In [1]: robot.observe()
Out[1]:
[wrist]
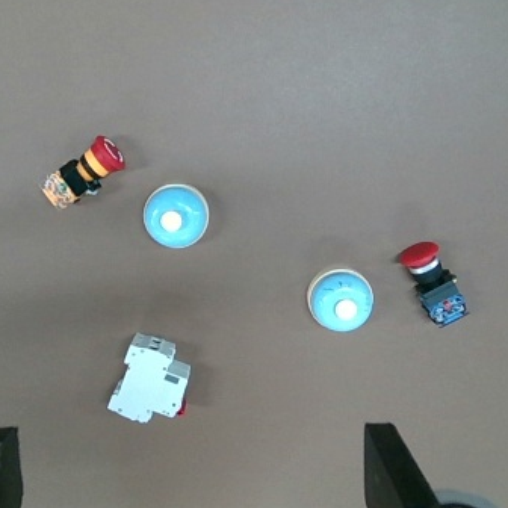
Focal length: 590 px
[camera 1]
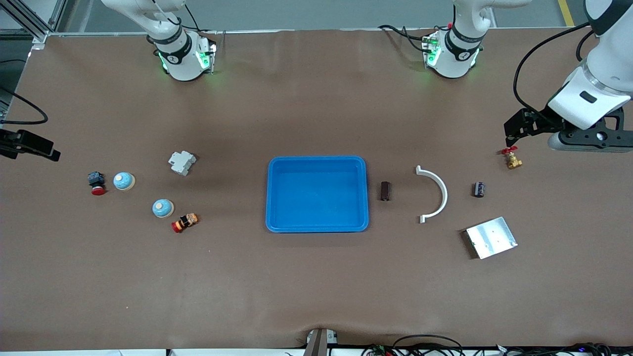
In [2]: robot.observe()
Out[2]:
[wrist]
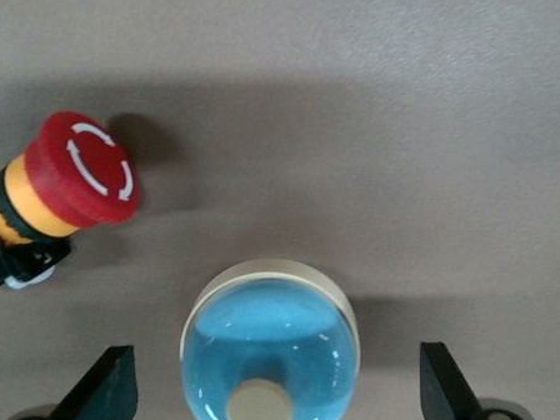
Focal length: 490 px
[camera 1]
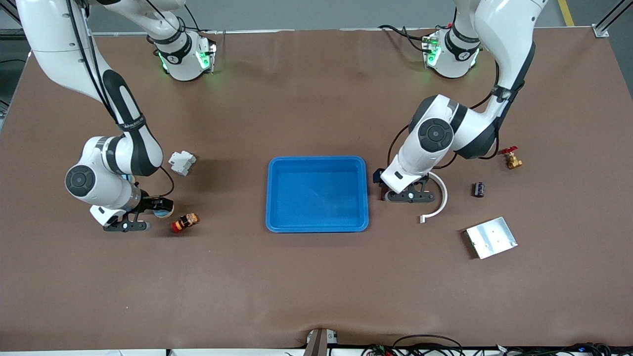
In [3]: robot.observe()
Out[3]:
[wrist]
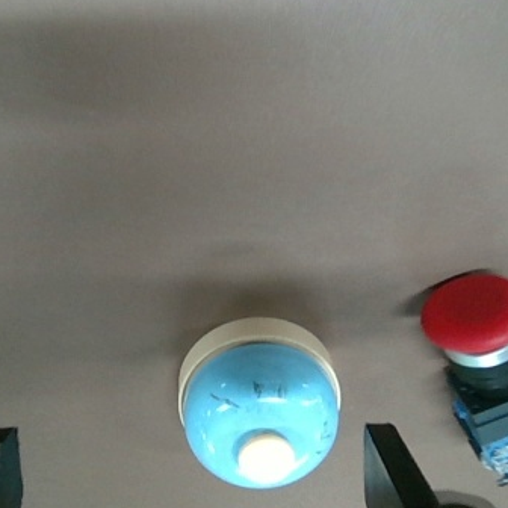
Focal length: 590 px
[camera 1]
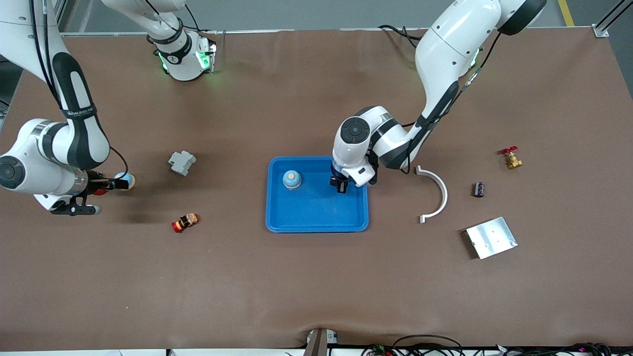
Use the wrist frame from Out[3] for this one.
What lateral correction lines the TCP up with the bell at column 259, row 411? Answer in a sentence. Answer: Compared with the fingertips, the bell at column 259, row 411 sits off to the side by 2.1 cm to the right.
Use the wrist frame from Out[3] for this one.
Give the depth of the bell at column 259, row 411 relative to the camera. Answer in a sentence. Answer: The image puts the bell at column 259, row 411 at a depth of 20.3 cm.
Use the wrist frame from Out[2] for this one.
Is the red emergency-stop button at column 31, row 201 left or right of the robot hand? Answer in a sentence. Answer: Measured against the claw, the red emergency-stop button at column 31, row 201 lies left.
